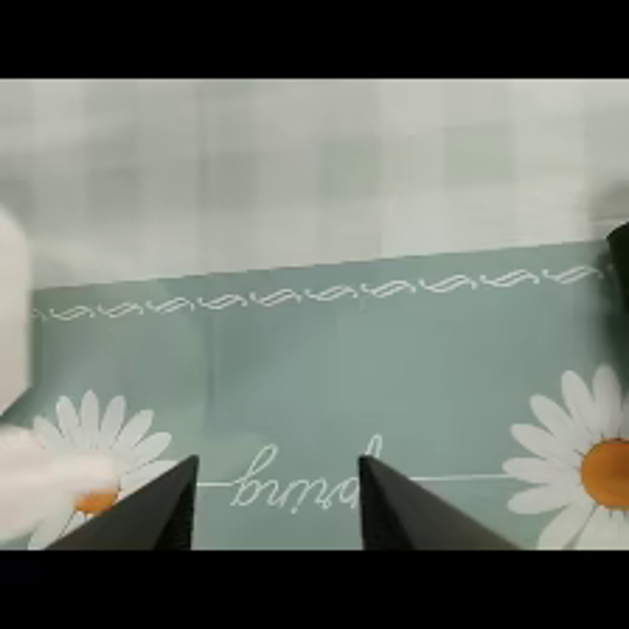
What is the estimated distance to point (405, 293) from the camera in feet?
1.31

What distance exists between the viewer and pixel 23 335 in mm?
451

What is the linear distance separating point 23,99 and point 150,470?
284 millimetres

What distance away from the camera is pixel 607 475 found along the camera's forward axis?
0.36m

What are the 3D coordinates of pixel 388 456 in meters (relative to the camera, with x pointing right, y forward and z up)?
(0.070, 0.390, -0.064)

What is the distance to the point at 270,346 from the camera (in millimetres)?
415

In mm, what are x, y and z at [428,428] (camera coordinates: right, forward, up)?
(93, 386, -47)

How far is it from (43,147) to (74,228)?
0.217 ft

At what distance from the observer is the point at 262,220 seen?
1.398 ft

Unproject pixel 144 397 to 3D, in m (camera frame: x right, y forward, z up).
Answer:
(-0.086, 0.431, -0.031)

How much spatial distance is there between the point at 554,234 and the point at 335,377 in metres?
0.15

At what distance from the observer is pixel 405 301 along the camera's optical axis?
1.305 ft

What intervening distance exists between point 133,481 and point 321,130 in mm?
262

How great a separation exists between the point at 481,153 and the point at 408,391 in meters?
0.15

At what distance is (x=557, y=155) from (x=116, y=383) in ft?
1.03

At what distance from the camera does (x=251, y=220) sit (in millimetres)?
428

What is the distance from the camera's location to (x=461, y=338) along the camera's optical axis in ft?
1.27

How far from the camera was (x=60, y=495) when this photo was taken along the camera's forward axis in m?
0.43
